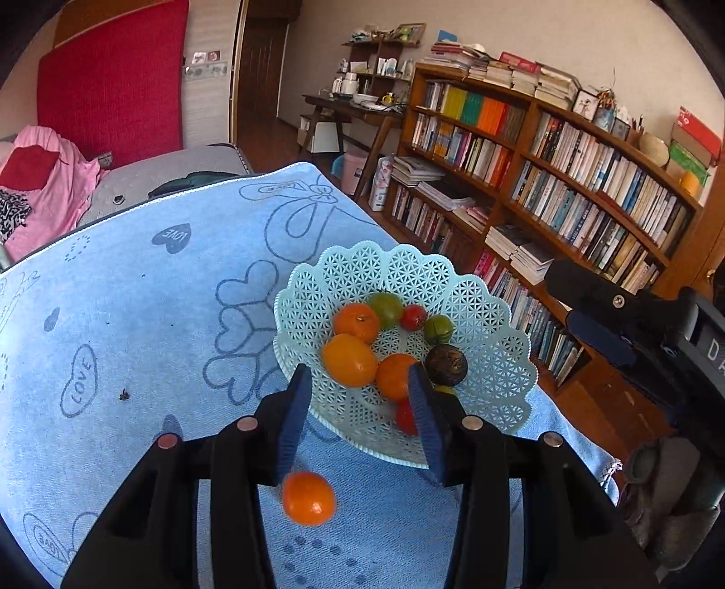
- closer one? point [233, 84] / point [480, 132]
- I'd say point [480, 132].
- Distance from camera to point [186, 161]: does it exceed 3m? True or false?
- False
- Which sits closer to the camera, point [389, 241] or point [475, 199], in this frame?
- Should be point [389, 241].
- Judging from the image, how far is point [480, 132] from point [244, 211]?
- My estimate is 1.279m.
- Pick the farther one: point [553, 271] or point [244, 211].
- Point [244, 211] sits farther back.
